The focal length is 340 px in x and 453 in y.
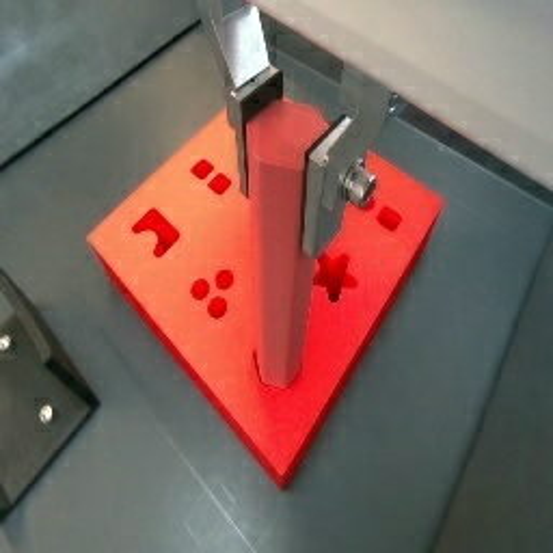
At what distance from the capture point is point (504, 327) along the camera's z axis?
1.001ft

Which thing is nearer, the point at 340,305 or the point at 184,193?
the point at 340,305

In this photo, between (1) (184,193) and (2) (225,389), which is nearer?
(2) (225,389)

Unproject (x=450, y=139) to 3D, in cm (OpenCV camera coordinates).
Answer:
(21.4, -12.2, 39.8)

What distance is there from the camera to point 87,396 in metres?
0.27

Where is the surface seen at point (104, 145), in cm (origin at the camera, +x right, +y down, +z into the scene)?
(-21.0, -12.4, 42.5)

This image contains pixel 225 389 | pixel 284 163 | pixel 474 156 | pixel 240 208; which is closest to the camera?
pixel 284 163

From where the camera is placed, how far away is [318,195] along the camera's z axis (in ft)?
0.38

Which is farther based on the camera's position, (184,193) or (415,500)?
(184,193)

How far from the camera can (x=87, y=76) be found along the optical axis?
45.7 centimetres

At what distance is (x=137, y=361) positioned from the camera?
0.991 ft

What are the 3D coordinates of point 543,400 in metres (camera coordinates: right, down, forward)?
(0.200, 0.068, 0.244)

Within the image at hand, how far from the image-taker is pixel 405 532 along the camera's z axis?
0.24m

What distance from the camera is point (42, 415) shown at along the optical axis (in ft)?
0.91

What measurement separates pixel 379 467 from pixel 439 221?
0.681 ft

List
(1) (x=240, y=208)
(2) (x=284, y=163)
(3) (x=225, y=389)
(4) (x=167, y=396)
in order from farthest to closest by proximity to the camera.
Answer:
(1) (x=240, y=208) > (4) (x=167, y=396) > (3) (x=225, y=389) > (2) (x=284, y=163)

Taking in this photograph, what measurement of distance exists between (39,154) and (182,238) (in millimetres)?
265

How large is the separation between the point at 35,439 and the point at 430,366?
333 millimetres

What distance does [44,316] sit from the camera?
32.5 cm

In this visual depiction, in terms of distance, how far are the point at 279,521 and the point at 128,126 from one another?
393 mm

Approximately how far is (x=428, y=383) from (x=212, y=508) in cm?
19.2

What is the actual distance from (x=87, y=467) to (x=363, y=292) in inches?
9.60

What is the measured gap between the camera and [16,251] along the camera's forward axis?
0.36m
